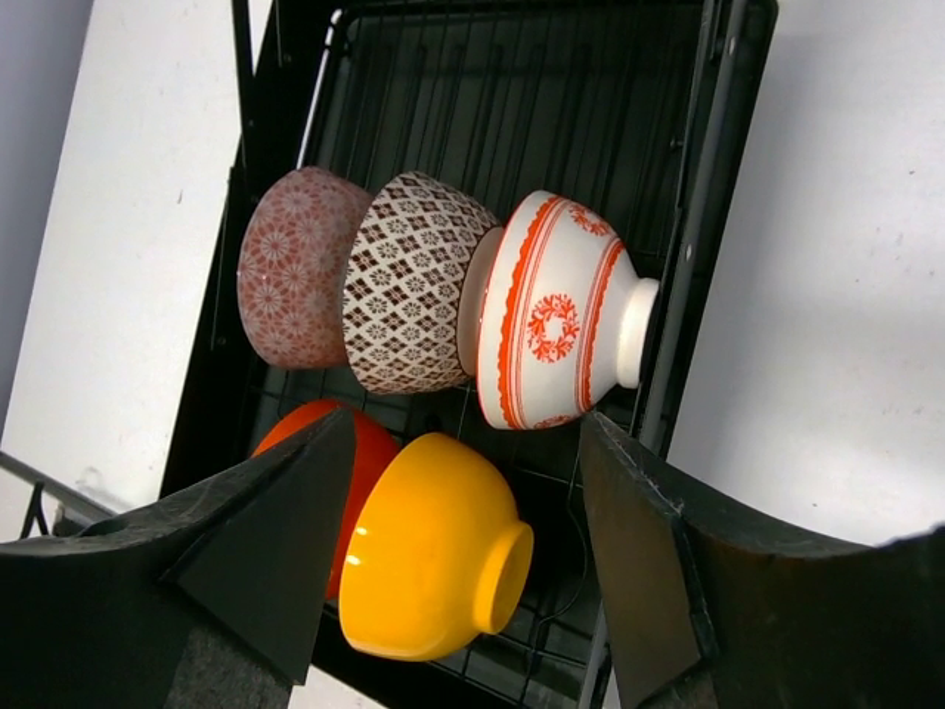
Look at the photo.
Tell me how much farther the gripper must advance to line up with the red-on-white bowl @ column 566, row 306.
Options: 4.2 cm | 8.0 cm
8.0 cm
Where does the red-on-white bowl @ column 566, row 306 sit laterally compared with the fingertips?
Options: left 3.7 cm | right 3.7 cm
right 3.7 cm
